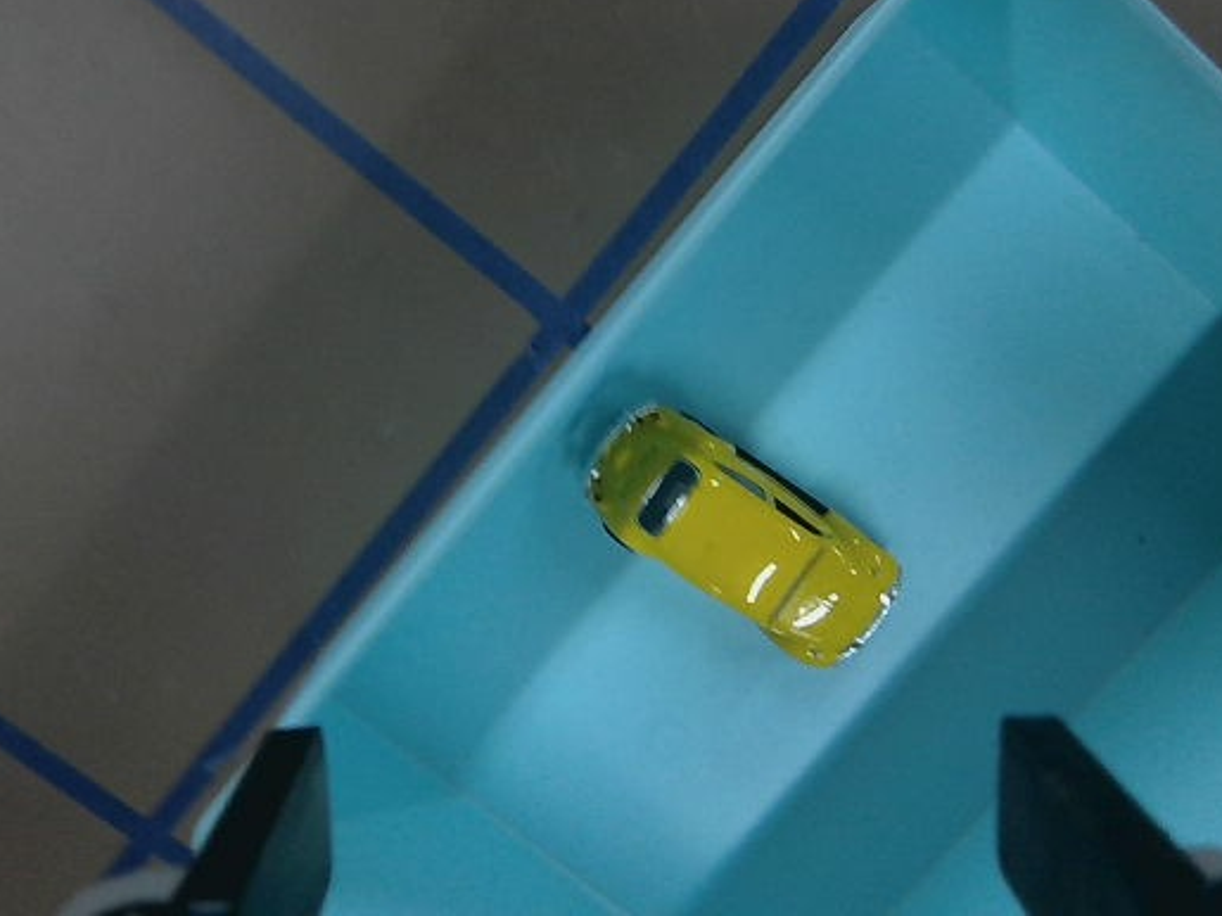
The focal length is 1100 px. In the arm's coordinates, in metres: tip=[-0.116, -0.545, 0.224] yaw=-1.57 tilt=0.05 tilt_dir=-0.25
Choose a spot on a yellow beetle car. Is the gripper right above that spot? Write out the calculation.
Yellow beetle car: at (694, 501)
Where the gripper would land: (606, 486)
Gap right in the picture ≈ 0.027 m
Gap up in the picture ≈ -0.004 m
Picture right, in the arm's axes = (cos(yaw), sin(yaw)) = (cos(-1.57), sin(-1.57)) = (0.001, -1.000)
Picture up, in the arm's axes = (-sin(yaw), cos(yaw)) = (1.000, 0.001)
Move = gap right × picture right + gap up × picture up = 0.027 × (0.001, -1.000) + (-0.004) × (1.000, 0.001) = (-0.004, -0.027) m
New position = tip + move = (-0.116, -0.545) + (-0.004, -0.027) = (-0.120, -0.572) m
Length of the move = √((-0.004)² + (-0.027)²) = 0.027 m
Lined up (within 0.02 m)? 0.027 ≥ 0.02, so no
